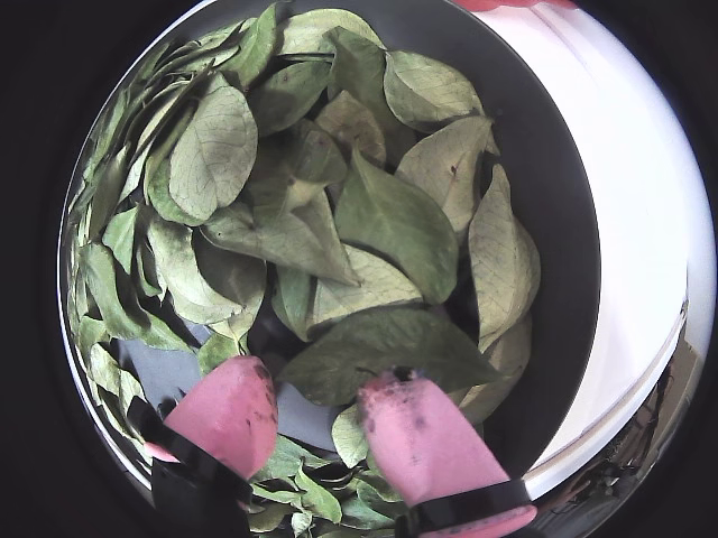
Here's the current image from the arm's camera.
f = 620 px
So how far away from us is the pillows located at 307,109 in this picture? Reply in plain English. I'd need a view that shows the pillows, and this one doesn't.
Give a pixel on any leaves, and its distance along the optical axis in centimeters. 392,220, 11.8 centimeters
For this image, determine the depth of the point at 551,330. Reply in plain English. The depth is 13.6 centimeters.
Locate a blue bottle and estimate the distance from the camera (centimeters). I can't see the blue bottle here.
